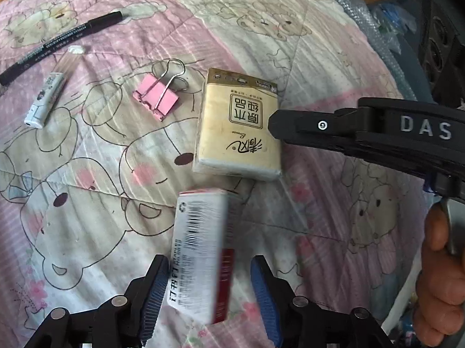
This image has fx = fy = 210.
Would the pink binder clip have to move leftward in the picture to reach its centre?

no

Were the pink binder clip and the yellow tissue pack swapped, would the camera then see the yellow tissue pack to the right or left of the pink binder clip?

left

